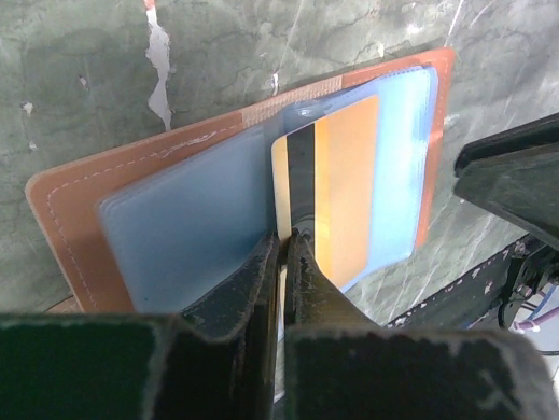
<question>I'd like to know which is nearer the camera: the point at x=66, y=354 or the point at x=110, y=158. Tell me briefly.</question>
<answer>The point at x=66, y=354, I think.</answer>
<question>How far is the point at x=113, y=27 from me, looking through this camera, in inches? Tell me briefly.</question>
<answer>Roughly 4.0 inches.</answer>
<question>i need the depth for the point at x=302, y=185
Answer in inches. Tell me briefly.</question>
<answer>Roughly 5.7 inches.</answer>
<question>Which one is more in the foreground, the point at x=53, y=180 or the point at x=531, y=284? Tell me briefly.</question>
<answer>The point at x=53, y=180 is in front.</answer>
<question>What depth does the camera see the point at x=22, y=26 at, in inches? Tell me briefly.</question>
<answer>The camera is 3.6 inches from the point at x=22, y=26.</answer>
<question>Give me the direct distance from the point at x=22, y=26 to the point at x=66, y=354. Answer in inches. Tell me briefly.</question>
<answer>Around 3.4 inches.</answer>
